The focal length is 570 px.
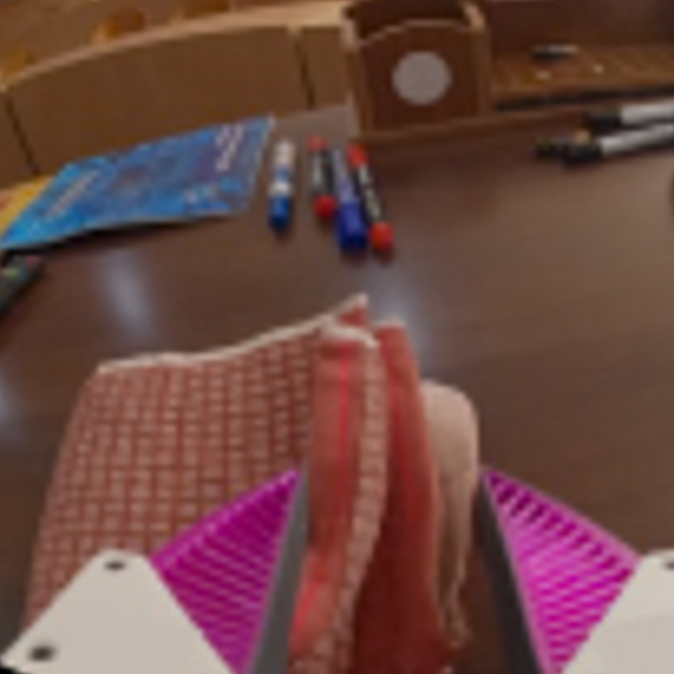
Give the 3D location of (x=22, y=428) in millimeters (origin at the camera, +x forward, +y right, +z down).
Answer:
(337, -210, 67)

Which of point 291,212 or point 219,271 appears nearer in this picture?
point 219,271

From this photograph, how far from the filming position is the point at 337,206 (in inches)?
16.58

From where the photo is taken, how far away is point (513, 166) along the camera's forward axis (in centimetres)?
43.4

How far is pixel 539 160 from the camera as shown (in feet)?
1.42

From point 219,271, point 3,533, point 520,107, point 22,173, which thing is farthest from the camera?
point 22,173

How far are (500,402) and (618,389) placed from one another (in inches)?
2.43

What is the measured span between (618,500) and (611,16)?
20.57 inches

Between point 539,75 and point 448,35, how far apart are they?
0.361 ft

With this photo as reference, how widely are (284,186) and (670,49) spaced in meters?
0.45

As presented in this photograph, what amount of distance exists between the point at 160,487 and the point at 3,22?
17.920 ft

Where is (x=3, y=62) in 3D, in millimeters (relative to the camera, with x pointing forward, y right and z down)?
(3133, -2393, -1784)

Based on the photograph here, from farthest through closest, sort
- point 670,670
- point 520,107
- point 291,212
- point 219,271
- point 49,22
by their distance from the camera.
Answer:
point 49,22 → point 520,107 → point 291,212 → point 219,271 → point 670,670

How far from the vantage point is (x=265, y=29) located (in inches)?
66.09

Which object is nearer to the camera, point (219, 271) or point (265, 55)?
point (219, 271)

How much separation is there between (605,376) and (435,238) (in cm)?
16.2

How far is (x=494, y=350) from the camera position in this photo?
307mm

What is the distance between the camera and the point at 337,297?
36.8 cm

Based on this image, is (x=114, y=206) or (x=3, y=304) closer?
(x=3, y=304)

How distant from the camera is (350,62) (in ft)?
1.50

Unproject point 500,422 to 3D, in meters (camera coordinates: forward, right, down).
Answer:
(0.273, 0.079, 0.043)

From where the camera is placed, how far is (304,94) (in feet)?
5.84

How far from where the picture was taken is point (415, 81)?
46.4cm
